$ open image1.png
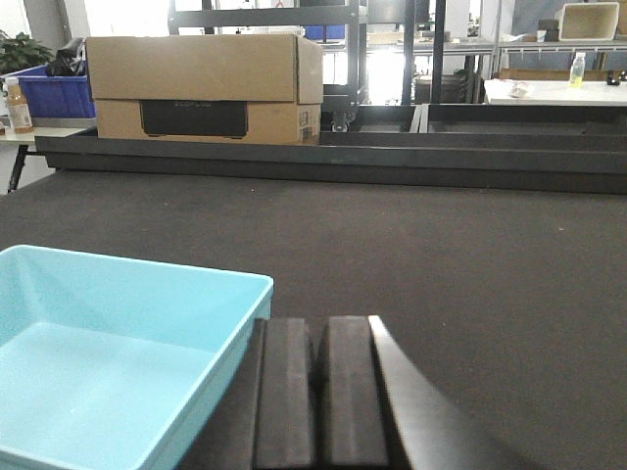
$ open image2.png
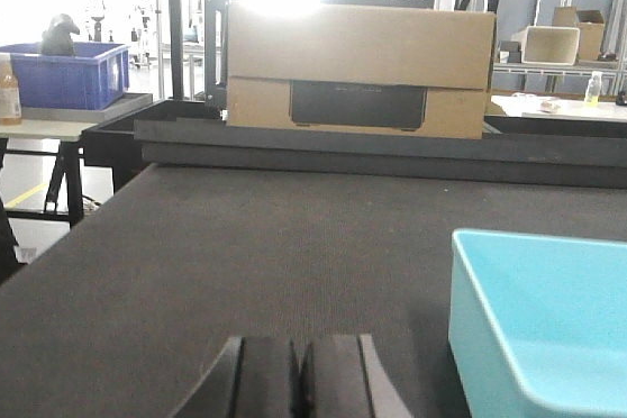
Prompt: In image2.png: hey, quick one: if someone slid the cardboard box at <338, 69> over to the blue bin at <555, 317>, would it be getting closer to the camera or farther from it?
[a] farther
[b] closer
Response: [b] closer

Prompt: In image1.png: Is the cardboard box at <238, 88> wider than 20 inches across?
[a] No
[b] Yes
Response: [a] No

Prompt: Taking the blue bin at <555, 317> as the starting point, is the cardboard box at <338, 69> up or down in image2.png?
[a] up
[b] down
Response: [a] up

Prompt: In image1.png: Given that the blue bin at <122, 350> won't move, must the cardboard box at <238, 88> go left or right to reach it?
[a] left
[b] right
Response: [a] left

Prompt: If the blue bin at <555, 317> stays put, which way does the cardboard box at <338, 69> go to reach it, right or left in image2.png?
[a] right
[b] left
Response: [a] right

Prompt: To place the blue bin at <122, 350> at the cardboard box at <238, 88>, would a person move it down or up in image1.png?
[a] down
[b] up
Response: [b] up

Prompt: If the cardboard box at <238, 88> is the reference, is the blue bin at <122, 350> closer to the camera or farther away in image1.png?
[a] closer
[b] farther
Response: [a] closer

